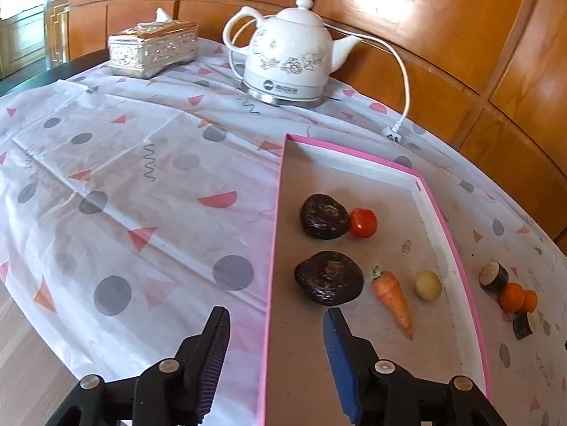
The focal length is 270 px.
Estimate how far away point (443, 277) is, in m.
0.245
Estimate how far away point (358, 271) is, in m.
0.194
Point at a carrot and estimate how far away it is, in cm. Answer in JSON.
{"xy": [386, 286], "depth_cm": 20.4}
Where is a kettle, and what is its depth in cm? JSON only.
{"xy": [290, 54], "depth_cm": 34.8}
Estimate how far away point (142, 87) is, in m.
0.377
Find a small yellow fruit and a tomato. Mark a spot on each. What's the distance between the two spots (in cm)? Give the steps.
Small yellow fruit: pixel (428, 286), depth ≈ 21.3 cm
Tomato: pixel (364, 224), depth ≈ 23.9 cm
Gap across the image ≈ 7.8 cm
Depth gap = 23.9 - 21.3 = 2.6 cm
Straight-line distance = sqrt(gap across the image^2 + depth gap^2) = sqrt(7.8^2 + 2.6^2) = 8.2 cm
